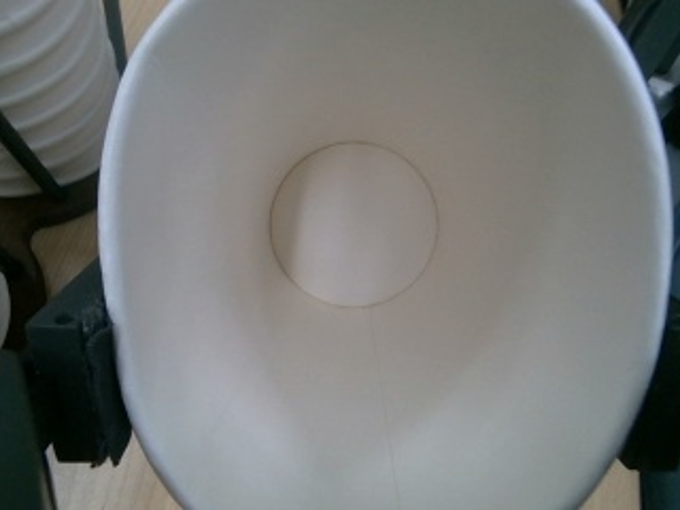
Operator: Looking at this photo, what's the depth of pixel (653, 249)?
Robot: 7.0 cm
Operator: Please report the distance between the lens and pixel (659, 400).
Robot: 7.2 cm
Operator: Estimate the distance between the camera and pixel (336, 275).
Robot: 15.1 cm
Operator: What's the depth to pixel (11, 151)?
Robot: 15.1 cm
